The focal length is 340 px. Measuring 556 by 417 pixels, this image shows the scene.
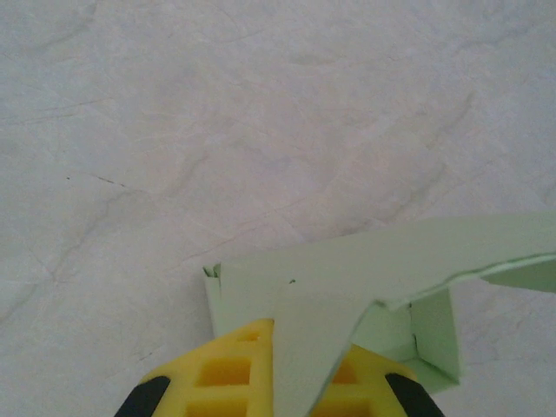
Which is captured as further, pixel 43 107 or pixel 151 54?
pixel 151 54

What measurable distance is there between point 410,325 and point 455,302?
7.1 centimetres

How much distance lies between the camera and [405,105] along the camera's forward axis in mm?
316

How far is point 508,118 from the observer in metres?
0.351

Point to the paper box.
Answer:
[365, 261]

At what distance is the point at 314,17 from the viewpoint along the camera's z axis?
12.28 inches

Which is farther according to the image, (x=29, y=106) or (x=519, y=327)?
(x=519, y=327)

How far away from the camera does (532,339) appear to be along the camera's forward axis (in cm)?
28.8

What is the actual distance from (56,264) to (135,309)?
5.4 cm

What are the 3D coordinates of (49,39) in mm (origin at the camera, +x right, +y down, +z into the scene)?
(-158, -120, 238)

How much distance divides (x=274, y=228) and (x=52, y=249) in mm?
142

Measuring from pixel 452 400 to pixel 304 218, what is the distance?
0.579ft

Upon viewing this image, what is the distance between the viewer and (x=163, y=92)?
0.252m

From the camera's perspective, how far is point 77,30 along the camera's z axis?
0.806 feet

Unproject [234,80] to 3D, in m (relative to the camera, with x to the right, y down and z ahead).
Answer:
(-0.030, -0.103, 0.272)

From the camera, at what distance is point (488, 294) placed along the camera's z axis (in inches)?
11.33

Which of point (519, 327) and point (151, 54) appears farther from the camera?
point (519, 327)

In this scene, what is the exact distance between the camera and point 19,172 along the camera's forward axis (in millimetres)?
212
